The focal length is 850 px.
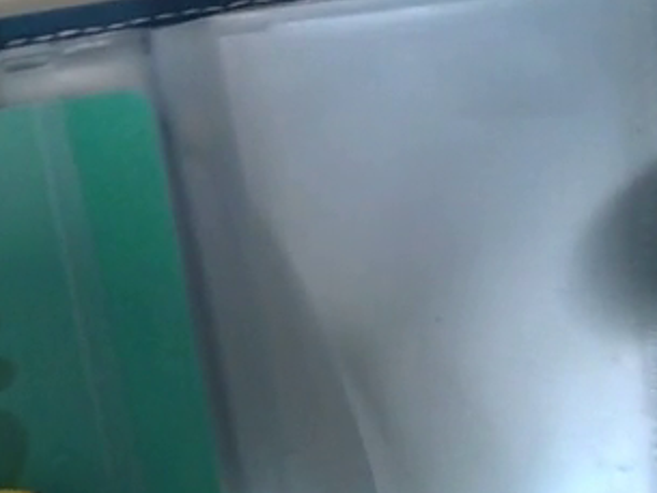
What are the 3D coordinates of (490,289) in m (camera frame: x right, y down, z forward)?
(0.022, 0.006, 0.119)

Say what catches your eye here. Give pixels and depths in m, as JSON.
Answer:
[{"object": "card holder", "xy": [446, 244], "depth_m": 0.116}]

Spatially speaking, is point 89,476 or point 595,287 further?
point 595,287

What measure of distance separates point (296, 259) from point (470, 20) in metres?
0.039

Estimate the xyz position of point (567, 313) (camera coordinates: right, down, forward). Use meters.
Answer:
(0.033, 0.009, 0.122)

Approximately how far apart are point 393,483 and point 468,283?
2.9 cm

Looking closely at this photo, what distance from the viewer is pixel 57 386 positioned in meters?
0.095

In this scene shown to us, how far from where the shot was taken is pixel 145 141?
0.311ft

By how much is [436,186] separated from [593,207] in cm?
2.4

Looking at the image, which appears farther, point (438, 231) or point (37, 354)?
point (438, 231)

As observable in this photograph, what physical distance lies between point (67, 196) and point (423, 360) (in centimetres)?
5.2

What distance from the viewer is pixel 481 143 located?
0.378 ft

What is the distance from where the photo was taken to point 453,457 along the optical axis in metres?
0.119

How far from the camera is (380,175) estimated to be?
0.368 ft

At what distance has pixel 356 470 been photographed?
0.113 m

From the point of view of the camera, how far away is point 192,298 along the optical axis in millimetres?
104

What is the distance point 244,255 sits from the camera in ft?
0.351
